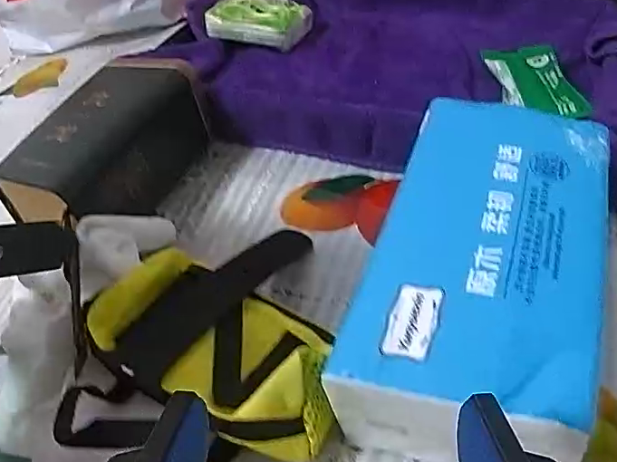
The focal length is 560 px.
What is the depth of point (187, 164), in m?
0.334
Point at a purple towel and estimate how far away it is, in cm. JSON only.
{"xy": [413, 72], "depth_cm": 37.1}
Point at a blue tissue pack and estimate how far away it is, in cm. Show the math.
Pixel: (486, 272)
Edge pixels: (362, 269), (606, 303)
Apparent size = √((606 − 362)² + (303 − 269)²) = 246 px
True size ≈ 8.6 cm
Depth = focal length × true size ÷ apparent size = 560 × 8.6 ÷ 246 = 19.6 cm
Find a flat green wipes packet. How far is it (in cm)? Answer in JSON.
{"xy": [540, 81], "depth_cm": 33.1}
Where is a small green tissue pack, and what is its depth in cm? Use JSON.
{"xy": [259, 18], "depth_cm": 41.2}
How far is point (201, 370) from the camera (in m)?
0.193
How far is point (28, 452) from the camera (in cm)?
21.4
